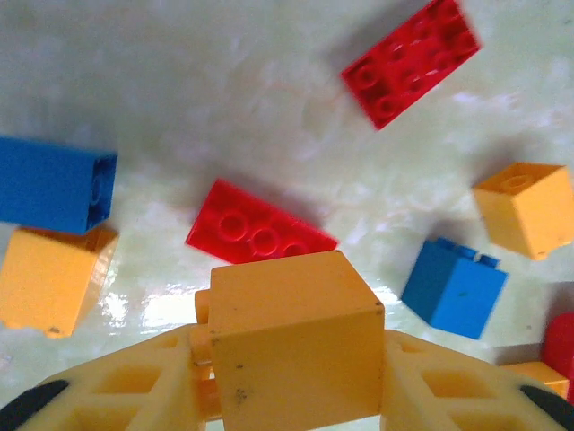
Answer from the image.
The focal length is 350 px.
Q: Estimate the distance that separates the surface at (159, 356) and the orange-yellow block at (54, 278). (in centimetres) Reply in plain English.
A: The distance is about 9.3 cm.
Q: Camera-to-orange-yellow block at (54, 278) range (centimetres)? Reply in plain English.
A: Around 14.0 cm.
Q: Pick the farther one: the blue brick at (54, 184) or the flat red brick at (260, 229). Reply in plain English.
A: That's the flat red brick.
Q: So how far away from us is the orange-yellow brick at (292, 323) in this picture (centimetres)? Reply in plain English.
A: Approximately 7.3 cm.
Q: Does the surface at (187, 13) appear closer to the camera than the surface at (366, 147) in this picture? Answer yes or no.
A: yes
Q: Give the depth of the surface at (159, 356) relative to the camera. (in centimetres) Reply in plain English.
A: Depth: 7.4 cm.
Q: From this vantage point, how far off is the surface at (227, 396) (centimetres)? Reply in plain English.
A: It's 7.6 cm away.
